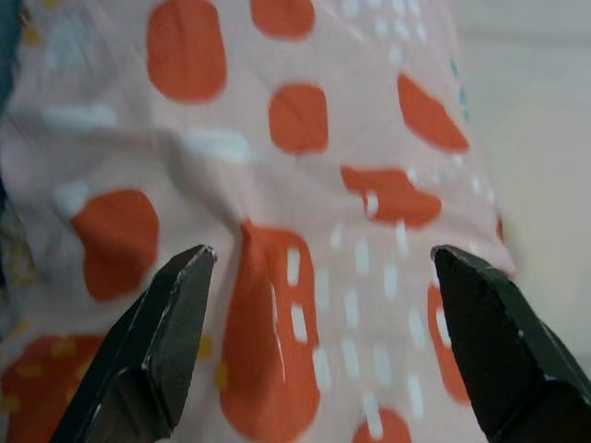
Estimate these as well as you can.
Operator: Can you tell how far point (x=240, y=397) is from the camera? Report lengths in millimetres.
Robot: 133
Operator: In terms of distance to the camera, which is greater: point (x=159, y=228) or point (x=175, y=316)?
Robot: point (x=159, y=228)
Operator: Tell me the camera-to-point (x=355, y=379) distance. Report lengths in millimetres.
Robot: 154
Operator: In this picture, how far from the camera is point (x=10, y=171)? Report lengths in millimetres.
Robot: 157
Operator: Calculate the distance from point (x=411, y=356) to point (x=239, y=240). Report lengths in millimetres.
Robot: 91
